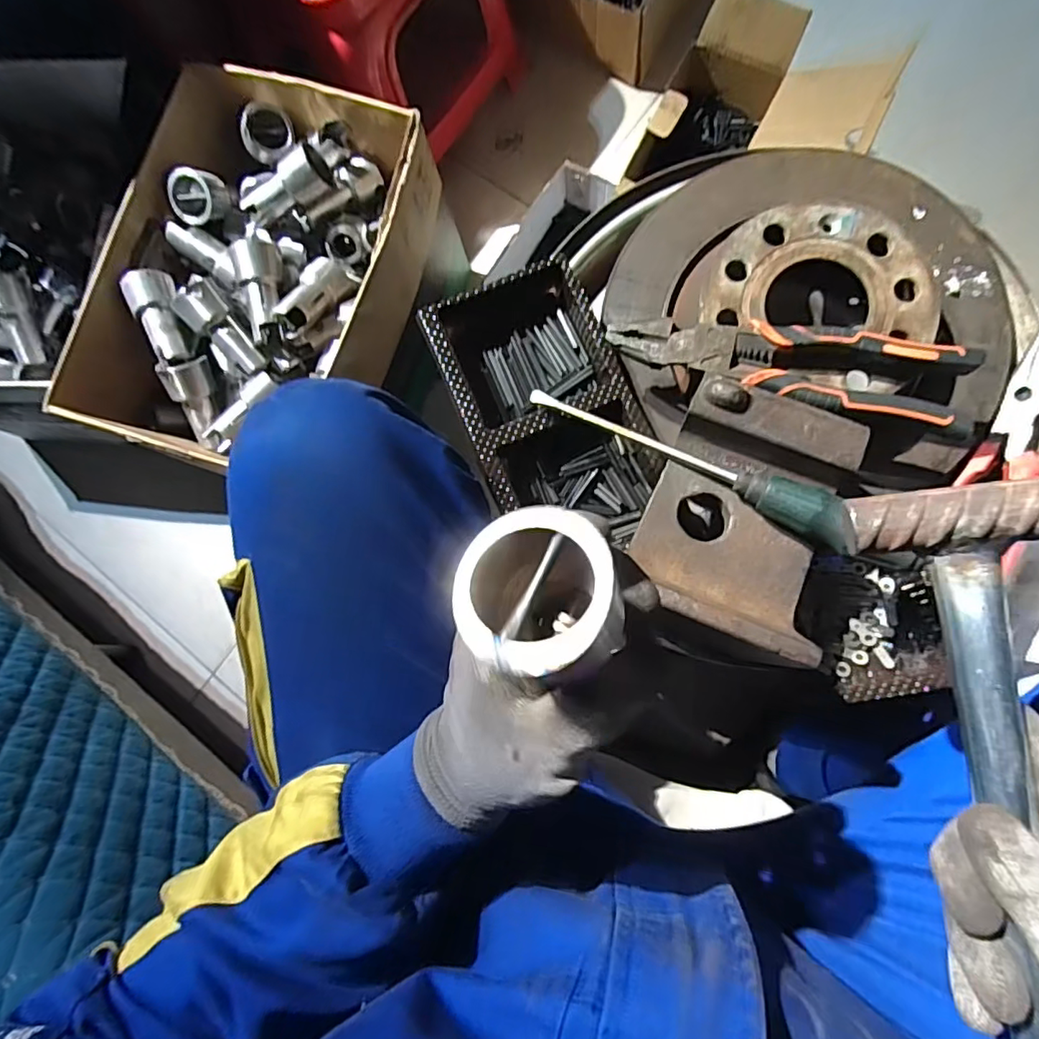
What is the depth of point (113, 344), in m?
0.533
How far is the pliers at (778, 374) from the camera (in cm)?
36.5
